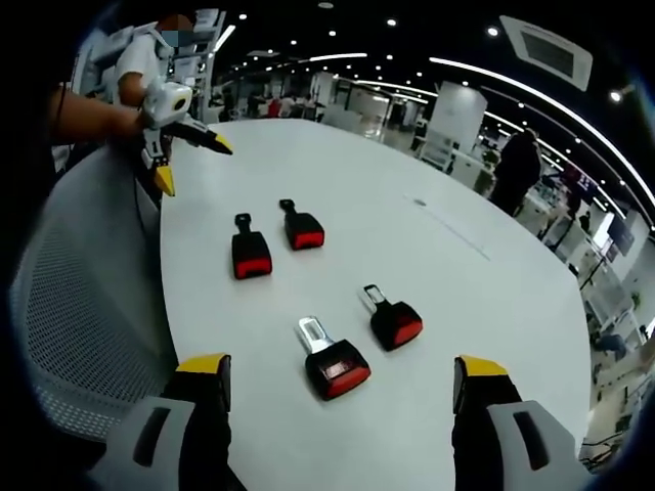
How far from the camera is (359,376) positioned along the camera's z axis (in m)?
0.179

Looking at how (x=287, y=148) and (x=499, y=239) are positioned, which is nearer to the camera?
(x=499, y=239)

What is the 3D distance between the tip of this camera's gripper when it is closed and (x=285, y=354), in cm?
10.7

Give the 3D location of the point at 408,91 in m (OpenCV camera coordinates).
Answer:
(2.086, -4.530, 4.576)

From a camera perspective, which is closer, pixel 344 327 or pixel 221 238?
pixel 344 327

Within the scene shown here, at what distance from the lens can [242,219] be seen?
0.361m

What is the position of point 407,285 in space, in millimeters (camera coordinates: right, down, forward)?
(113, 51, 318)

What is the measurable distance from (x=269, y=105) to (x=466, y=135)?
476.5 cm

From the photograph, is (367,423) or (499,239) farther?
(499,239)

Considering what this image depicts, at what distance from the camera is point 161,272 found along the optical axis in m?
0.243

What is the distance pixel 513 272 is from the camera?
422mm

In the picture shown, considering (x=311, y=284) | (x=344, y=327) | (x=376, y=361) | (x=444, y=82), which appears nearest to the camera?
(x=376, y=361)

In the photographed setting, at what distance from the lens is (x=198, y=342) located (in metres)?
0.188

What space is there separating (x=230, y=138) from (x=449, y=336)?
1.095 meters

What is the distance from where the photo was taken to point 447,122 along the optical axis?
155.96 inches

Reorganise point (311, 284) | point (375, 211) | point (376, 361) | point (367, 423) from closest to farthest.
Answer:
1. point (367, 423)
2. point (376, 361)
3. point (311, 284)
4. point (375, 211)

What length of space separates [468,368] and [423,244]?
365 mm

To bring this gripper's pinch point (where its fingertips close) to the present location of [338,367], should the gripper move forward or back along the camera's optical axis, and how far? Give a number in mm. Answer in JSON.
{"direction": "forward", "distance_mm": 52}

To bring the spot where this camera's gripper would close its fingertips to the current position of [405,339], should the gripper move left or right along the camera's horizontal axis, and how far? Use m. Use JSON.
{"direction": "right", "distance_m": 0.077}

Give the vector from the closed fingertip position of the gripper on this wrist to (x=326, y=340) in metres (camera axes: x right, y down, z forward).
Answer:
(-0.012, 0.034, 0.099)

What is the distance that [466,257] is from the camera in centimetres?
41.8

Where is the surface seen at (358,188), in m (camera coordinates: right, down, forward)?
(0.066, -0.176, 0.572)

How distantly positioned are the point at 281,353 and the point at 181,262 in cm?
20.2

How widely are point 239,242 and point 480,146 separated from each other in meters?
5.681

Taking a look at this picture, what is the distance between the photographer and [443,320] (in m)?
0.276

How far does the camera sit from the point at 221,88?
374.8 cm

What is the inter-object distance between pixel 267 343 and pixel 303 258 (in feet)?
0.476
